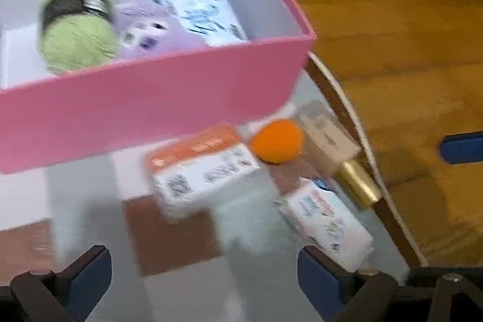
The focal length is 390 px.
**Question:** To make space for a caption beside the blue-white tissue pack @ <207, 15>, away from the white pack @ <327, 223>, should the image be padded on the right or left edge?
**Answer:** left

**Question:** If this photo were turned upside down, which would then appear higher in it: the gold cap @ <359, 185> or the purple plush?
**Answer:** the gold cap

**Question:** Is the gold cap @ <359, 185> closer to the left or right edge of the photo?
**Answer:** right

**Question:** Which way does the green yarn ball @ <77, 34> travel if it's shoved outward, away from the photo's middle, left or right?
**Answer:** left

**Question:** If objects in the photo were listed from top to bottom, which of the white pack @ <327, 223> or the green yarn ball @ <77, 34> would come later?
**Answer:** the white pack

